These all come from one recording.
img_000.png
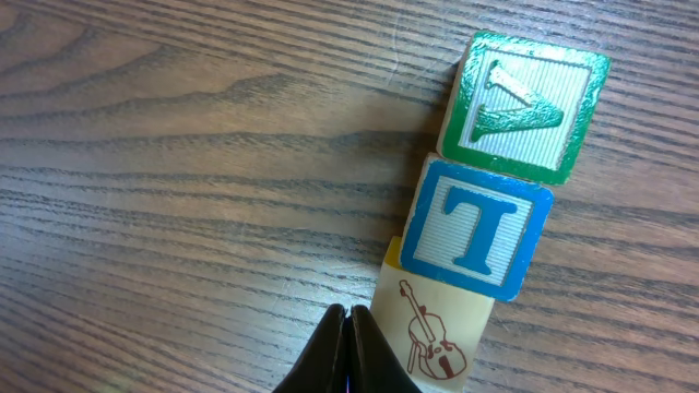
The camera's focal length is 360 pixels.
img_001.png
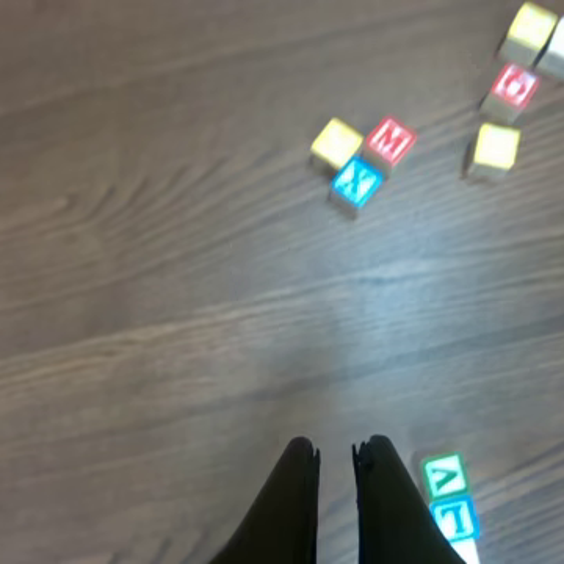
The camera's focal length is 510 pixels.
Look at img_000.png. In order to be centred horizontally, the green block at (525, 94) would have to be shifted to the left.
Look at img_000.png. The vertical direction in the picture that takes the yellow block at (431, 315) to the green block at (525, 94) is up.
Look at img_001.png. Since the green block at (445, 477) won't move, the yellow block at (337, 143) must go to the right in the image to meet it.
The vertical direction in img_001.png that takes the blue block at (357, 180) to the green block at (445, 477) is down.
